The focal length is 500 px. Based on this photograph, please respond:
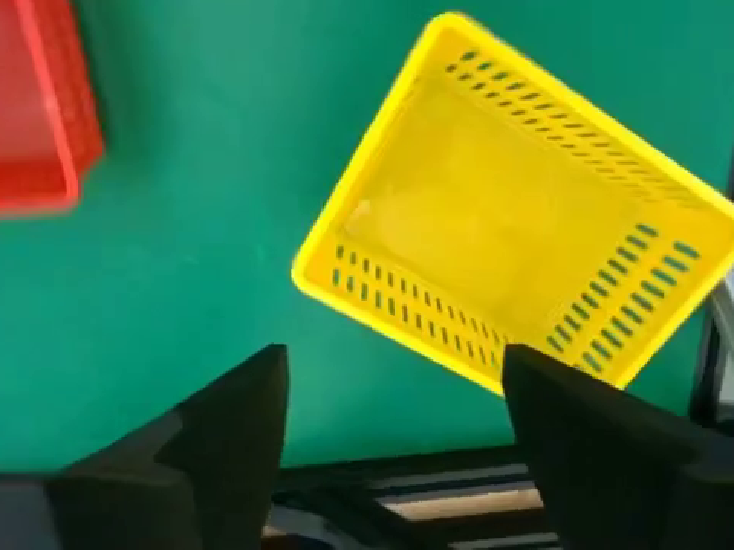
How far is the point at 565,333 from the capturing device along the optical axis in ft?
0.98

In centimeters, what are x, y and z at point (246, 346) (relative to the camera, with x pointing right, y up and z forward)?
(-7.0, -4.2, 28.7)

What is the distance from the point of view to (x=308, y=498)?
0.32 meters

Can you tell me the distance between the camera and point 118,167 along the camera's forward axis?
0.25 m

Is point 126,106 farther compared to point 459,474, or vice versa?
point 459,474

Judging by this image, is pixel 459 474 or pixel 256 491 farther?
pixel 459 474

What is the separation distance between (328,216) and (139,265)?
0.12 metres

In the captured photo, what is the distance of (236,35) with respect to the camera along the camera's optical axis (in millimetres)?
230

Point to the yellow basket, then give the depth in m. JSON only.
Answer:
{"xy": [516, 262], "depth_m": 0.283}

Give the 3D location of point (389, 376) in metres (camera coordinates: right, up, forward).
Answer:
(0.013, -0.062, 0.302)

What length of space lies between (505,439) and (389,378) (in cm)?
9.1

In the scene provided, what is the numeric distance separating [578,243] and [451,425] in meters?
0.14

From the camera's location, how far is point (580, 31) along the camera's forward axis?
0.24 m

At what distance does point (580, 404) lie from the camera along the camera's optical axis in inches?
2.96

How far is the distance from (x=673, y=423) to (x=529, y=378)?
0.03m

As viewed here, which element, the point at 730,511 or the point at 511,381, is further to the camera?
the point at 511,381

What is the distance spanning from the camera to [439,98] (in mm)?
249

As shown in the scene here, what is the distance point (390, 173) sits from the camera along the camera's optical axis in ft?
0.85
